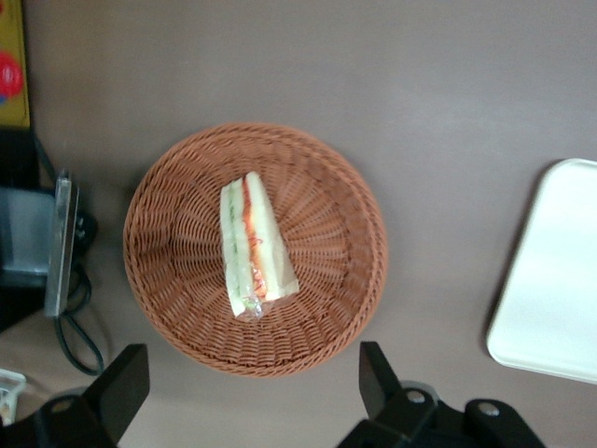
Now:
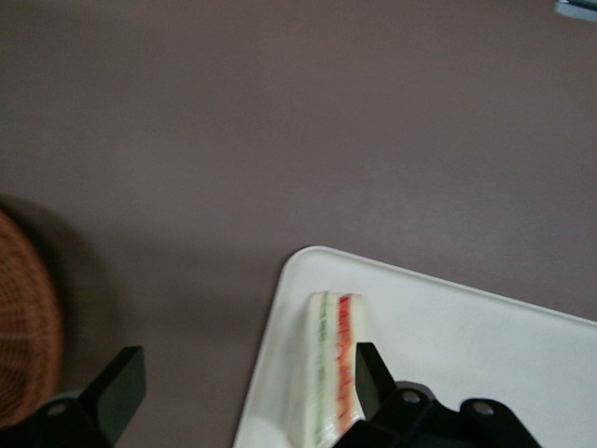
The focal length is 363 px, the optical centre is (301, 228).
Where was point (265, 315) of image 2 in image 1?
[519, 219]
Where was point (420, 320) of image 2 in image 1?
out of view
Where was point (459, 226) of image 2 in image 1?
out of view
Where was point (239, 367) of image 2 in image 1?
[495, 261]
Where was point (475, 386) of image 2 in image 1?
out of view
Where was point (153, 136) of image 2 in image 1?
[425, 71]
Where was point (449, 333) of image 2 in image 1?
out of view
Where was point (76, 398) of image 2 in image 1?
on the gripper
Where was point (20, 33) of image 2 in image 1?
out of view
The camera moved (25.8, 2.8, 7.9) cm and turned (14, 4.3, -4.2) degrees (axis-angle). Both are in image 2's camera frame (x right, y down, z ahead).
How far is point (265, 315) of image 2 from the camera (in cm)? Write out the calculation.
In image 1: (519, 219)
Lens distortion: small
Without the rotation = (519, 219) rotated by (-14, -4.3, 4.2) degrees = (486, 323)
Disparity in x = 486 - 265 = 221 px
Pixels from centre = 486 - 301 = 185 px
Depth = (focal length * move right - pixels from centre * move ahead) / disparity = (363 * 25.8 - 185 * 7.9) / 221 = (9365.4 - 1461.5) / 221 = 7903.9 / 221 = 35.8 cm
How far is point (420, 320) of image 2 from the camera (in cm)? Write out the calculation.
In image 1: out of view, so can't triangulate
Estimated depth ~ 35.4 cm
